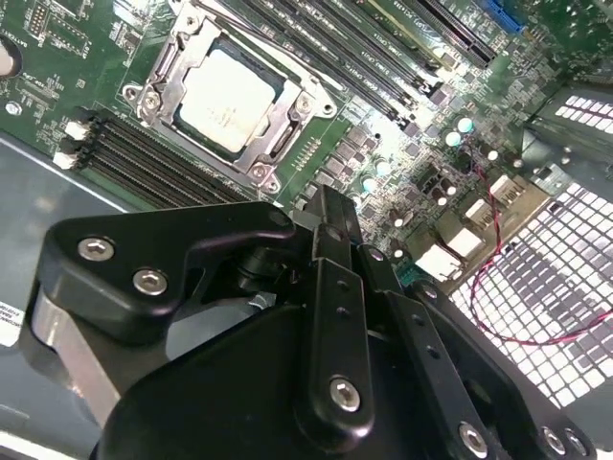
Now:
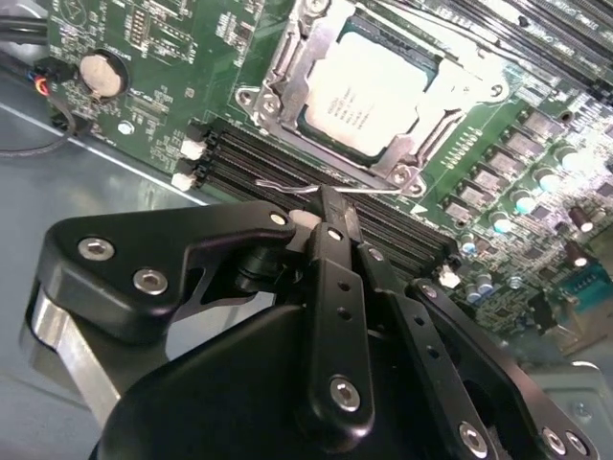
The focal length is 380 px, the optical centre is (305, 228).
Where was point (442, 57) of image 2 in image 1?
[286, 79]
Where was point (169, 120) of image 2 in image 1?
[58, 106]
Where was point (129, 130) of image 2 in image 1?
[16, 111]
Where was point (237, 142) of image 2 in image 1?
[120, 132]
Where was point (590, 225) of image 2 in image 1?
[401, 222]
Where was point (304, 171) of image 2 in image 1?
[179, 163]
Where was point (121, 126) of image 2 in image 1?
[8, 106]
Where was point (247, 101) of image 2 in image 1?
[132, 97]
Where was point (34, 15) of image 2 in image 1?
out of view
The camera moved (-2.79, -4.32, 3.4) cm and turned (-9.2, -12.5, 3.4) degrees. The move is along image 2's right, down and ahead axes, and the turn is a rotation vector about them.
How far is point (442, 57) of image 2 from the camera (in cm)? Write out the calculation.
In image 1: (286, 79)
Lens distortion: small
Corrected for the turn = (286, 79) rotated by (9.2, 12.5, -3.4) degrees = (360, 0)
Disparity in x = 360 − 442 = -82 px
Pixels from centre = 360 − 305 = 55 px
Depth = (focal length × move right − pixels from centre × move ahead) ÷ disparity = (380 × (-2.79) − 55 × 3.4) ÷ (-82) = (-1060.2 − 187) ÷ (-82) = -1247.2 ÷ (-82) = 15.2 cm
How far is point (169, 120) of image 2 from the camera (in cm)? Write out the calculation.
In image 1: (58, 106)
Lens distortion: small
Corrected for the turn = (58, 106) rotated by (9.2, 12.5, -3.4) degrees = (144, 65)
Disparity in y = 65 − 120 = -55 px
Pixels from centre = 65 − 228 = -163 px
Depth = (focal length × move down − pixels from centre × move ahead) ÷ disparity = (380 × (-4.32) − (-163) × 3.4) ÷ (-55) = (-1641.6 − (-554.2)) ÷ (-55) = -1087.4 ÷ (-55) = 19.8 cm
